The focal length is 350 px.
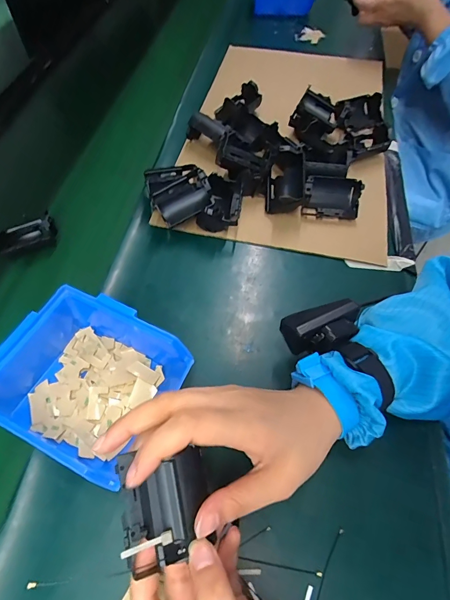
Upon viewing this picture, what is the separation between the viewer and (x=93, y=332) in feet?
1.145

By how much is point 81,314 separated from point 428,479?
34.9 cm

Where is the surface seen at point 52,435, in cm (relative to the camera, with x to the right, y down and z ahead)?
(-15.0, 11.8, 29.6)

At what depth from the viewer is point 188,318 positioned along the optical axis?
38.8 cm

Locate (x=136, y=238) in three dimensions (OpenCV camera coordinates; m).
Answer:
(-0.111, -0.076, 0.438)

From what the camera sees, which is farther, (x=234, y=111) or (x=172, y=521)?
(x=234, y=111)

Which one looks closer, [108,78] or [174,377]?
[174,377]

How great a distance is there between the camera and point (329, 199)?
0.467 meters

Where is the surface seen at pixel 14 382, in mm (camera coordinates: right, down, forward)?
(-195, 77, 317)

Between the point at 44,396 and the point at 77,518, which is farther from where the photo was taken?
the point at 44,396

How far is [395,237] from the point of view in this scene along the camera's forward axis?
451mm

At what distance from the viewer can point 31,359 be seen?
330mm

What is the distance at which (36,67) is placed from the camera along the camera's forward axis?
70.1 cm

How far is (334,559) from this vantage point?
26.1 centimetres

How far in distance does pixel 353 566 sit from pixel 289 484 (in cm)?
11.1

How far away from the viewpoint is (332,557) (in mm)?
262

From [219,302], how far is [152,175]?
0.201 meters

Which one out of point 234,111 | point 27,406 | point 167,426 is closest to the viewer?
point 167,426

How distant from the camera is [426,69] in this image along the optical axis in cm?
62.1

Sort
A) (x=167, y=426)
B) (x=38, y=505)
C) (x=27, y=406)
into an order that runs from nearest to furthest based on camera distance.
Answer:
(x=167, y=426) < (x=38, y=505) < (x=27, y=406)

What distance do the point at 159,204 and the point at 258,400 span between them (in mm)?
303

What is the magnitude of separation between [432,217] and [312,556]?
2.496 ft

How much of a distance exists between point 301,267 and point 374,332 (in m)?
0.149
